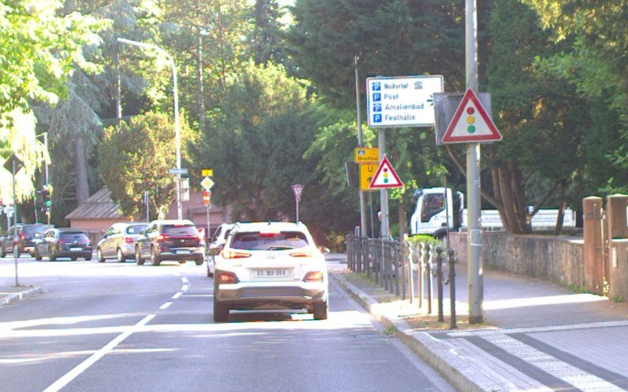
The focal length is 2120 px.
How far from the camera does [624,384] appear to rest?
17530 millimetres

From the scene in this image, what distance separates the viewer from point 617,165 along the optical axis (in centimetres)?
4897

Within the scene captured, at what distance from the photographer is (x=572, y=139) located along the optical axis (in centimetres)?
5747

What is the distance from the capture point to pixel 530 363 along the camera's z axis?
68.0 feet

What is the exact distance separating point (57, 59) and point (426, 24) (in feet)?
38.0

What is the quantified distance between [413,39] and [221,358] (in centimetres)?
3212

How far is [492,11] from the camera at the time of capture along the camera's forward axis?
58361mm

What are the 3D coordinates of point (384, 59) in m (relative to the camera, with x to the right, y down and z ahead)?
(2.01, -3.89, 60.76)

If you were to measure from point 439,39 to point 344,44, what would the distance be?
2.53 meters

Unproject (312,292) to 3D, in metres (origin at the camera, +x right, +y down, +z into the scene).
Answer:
(-0.03, 1.49, 33.07)

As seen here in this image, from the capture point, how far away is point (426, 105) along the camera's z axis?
51.5 metres

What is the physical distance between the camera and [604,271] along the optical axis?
1411 inches

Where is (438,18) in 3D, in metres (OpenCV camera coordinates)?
(3.39, -4.80, 58.06)

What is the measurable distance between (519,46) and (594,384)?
38672 millimetres

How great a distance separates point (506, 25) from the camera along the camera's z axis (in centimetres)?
5542

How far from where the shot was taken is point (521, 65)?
5123 centimetres
